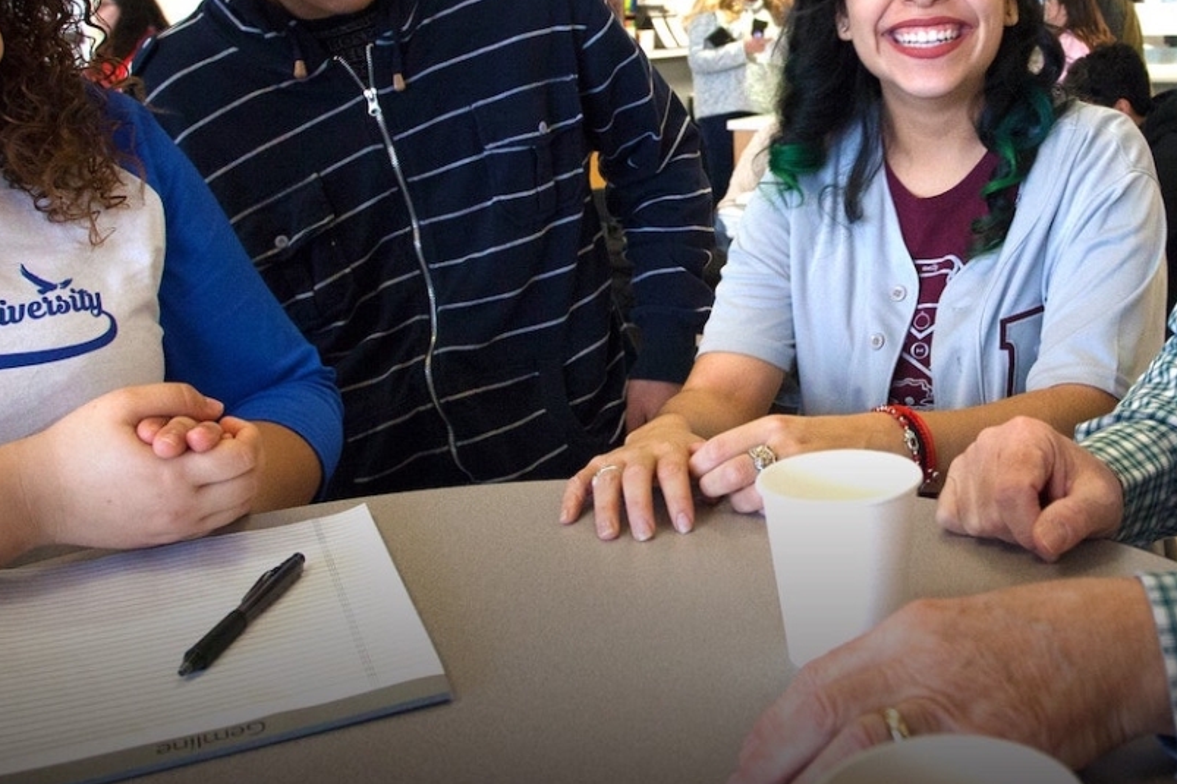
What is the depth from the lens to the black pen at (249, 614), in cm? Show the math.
Edges: (179, 675), (303, 553)
Real size across the view ≈ 13.3 cm
Size in pixels = √((303 − 179)² + (675 − 553)²) = 174 px
Focal length ≈ 1330 px
Distance from the camera = focal length × real size ÷ size in pixels = 1330 × 13.3 ÷ 174 = 101.7 cm
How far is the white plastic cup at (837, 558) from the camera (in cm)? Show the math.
Edges: (809, 452), (807, 663)
Real size across the view ≈ 14.4 cm
Size in pixels = √((809 − 807)² + (663 − 452)²) = 211 px
Distance from the camera = focal length × real size ÷ size in pixels = 1330 × 14.4 ÷ 211 = 90.8 cm
